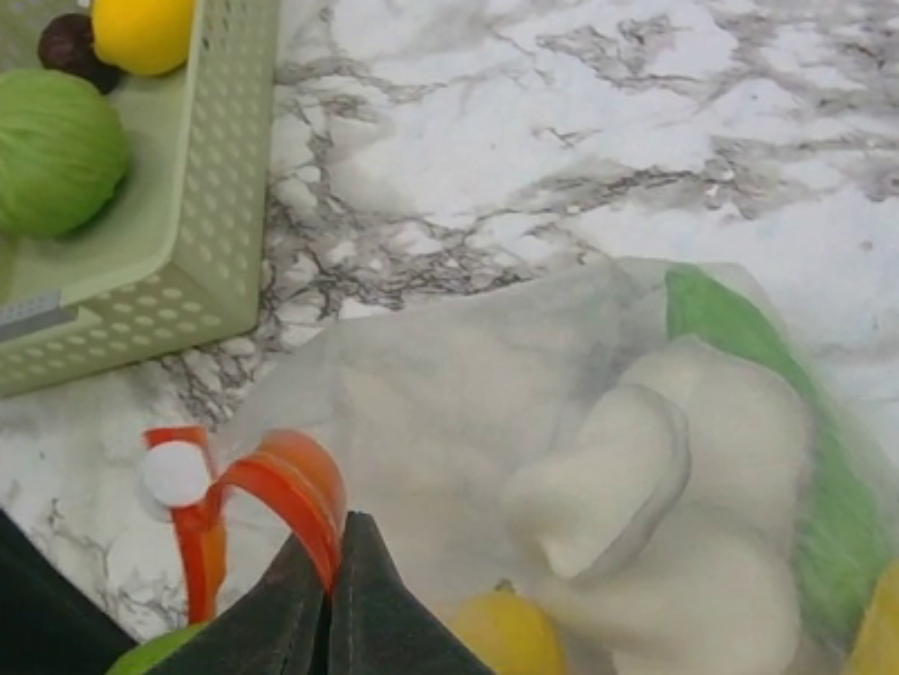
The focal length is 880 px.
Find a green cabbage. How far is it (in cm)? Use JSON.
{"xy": [43, 155], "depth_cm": 48.6}
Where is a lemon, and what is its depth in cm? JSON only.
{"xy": [142, 12], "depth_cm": 52.7}
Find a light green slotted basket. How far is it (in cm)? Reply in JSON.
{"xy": [3, 315], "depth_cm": 42.1}
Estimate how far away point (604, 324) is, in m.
0.367
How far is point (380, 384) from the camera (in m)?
0.405
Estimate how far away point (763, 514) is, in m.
0.252
